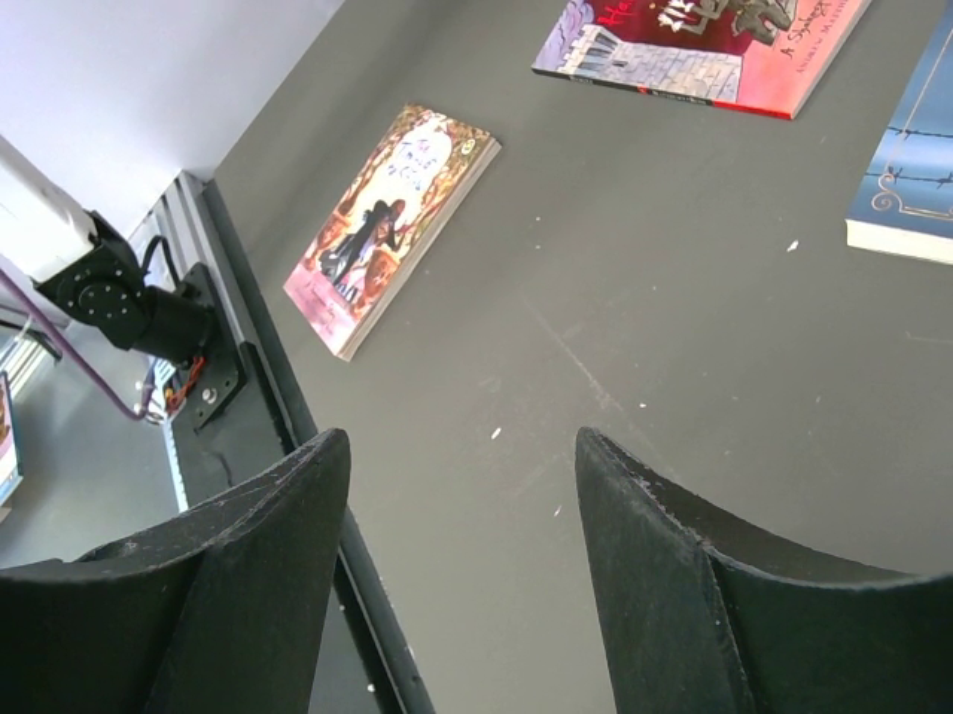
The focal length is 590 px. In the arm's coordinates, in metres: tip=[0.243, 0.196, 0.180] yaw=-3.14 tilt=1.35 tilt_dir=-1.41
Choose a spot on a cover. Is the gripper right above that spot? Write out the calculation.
Cover: pixel (752, 55)
Spot straight below the gripper: (658, 527)
Error right in the image: about 0.090 m
Error up in the image: about 0.248 m
Image right, in the arm's axes = (cos(yaw), sin(yaw)) = (cos(-3.14), sin(-3.14)) = (-1.000, -0.002)
Image up, in the arm's axes = (-sin(yaw), cos(yaw)) = (0.002, -1.000)
Move = error right * image right + error up * image up = 0.090 * (-1.000, -0.002) + 0.248 * (0.002, -1.000) = (-0.090, -0.248) m
Target = tip + move = (0.243, 0.196) + (-0.090, -0.248) = (0.153, -0.052) m
Distance to move = sqrt((-0.090)^2 + (-0.248)^2) = 0.264 m
Lined up (within 0.02 m)? 0.264 >= 0.02, so no
